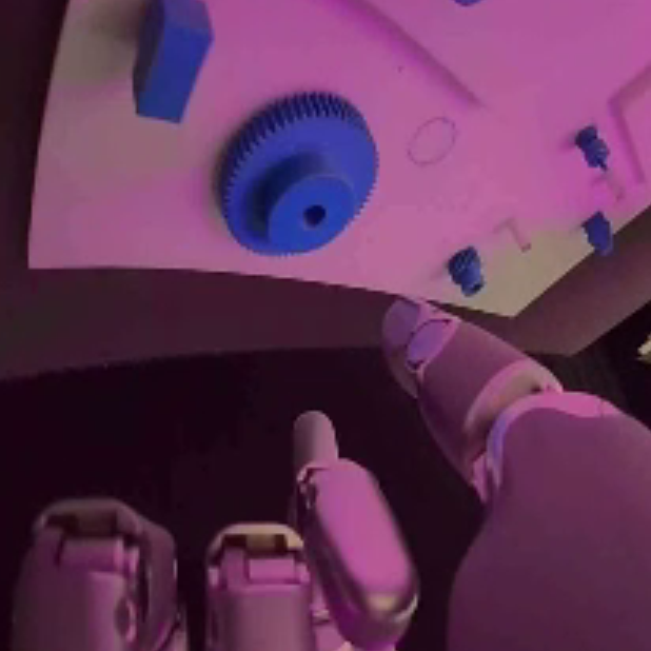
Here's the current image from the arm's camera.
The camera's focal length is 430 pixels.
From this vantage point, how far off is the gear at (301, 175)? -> 0.153 metres.
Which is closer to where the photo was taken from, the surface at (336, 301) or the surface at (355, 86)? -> The surface at (355, 86).
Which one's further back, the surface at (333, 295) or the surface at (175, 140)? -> The surface at (333, 295).
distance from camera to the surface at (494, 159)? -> 0.213 metres.
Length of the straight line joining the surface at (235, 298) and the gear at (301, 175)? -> 0.097 metres.
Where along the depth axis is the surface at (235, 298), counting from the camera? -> 0.237 metres.
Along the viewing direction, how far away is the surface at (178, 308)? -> 0.221 metres.
